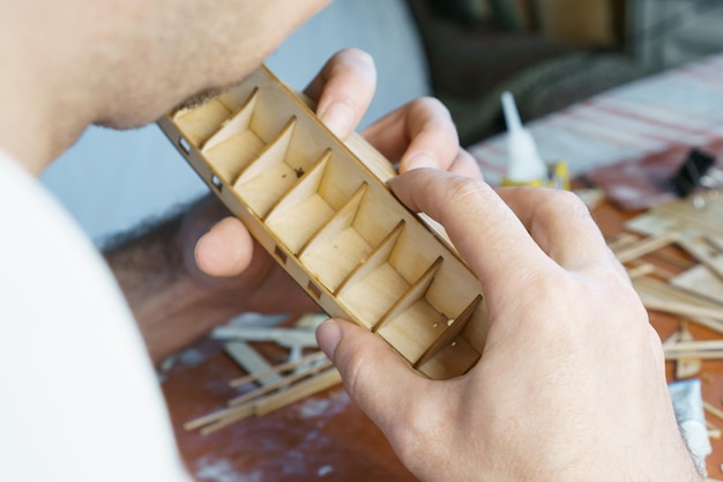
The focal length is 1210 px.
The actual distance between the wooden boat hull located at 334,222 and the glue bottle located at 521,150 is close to 0.291 m.
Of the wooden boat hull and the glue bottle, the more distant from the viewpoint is the glue bottle.
